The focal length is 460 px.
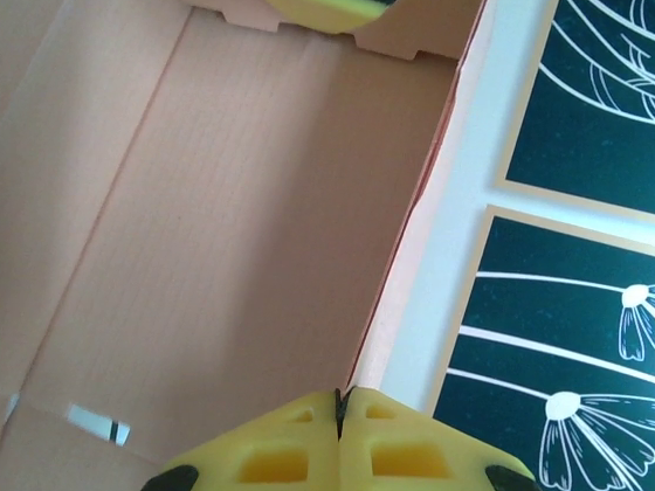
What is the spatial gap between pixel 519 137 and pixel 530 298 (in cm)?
18.7

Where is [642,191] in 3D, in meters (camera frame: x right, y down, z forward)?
(0.338, -0.058, 0.490)

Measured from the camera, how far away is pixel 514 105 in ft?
1.72

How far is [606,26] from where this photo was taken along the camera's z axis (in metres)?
0.49

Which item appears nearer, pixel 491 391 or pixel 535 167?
pixel 535 167

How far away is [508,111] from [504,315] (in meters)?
0.24

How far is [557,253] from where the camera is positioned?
523mm

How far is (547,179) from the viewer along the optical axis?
1.705 ft

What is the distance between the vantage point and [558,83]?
0.51m

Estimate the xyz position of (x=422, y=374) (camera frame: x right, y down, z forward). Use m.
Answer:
(0.121, 0.164, 0.585)

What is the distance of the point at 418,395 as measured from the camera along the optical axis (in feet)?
1.93

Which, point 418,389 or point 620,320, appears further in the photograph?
point 418,389

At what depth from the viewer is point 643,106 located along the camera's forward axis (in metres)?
0.48

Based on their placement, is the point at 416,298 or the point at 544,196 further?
the point at 416,298

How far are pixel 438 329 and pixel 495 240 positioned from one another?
0.13 m

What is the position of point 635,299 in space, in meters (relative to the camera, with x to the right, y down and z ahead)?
(0.337, 0.059, 0.500)

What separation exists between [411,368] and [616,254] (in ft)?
0.89

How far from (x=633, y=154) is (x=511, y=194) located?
12.8 cm

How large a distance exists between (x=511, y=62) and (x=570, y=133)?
104 millimetres

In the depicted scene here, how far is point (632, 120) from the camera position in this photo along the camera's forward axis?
488 millimetres

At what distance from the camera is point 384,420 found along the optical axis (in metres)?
0.08
